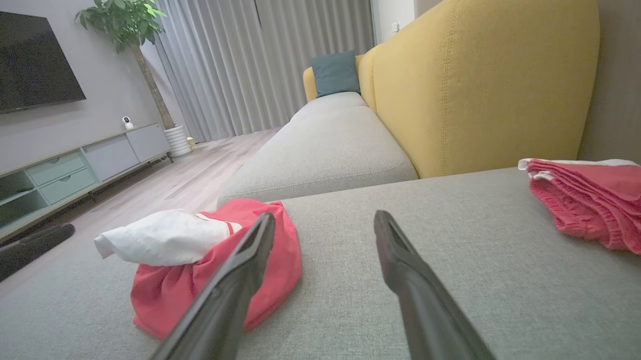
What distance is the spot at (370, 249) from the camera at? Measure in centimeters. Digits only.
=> 27.6
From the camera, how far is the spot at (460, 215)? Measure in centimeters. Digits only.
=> 30.2
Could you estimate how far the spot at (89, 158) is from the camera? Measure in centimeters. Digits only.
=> 203.1
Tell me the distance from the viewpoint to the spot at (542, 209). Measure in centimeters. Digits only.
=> 28.1
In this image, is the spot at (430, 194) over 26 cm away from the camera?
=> yes
